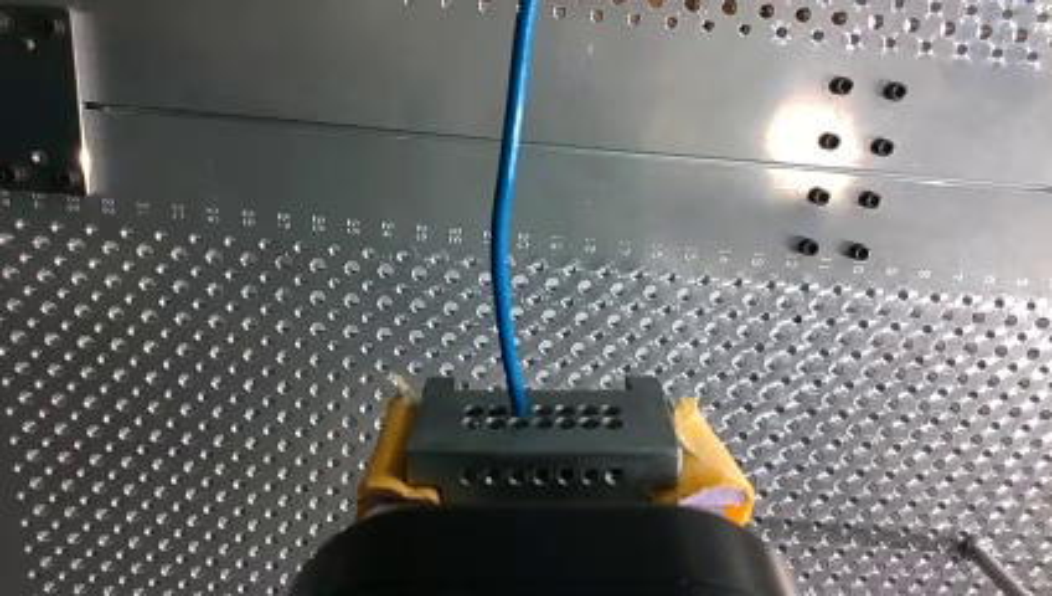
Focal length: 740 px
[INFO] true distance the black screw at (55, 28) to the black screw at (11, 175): 9 centimetres
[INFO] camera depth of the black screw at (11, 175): 42 centimetres
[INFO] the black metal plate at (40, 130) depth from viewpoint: 42 centimetres
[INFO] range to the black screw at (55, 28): 40 centimetres
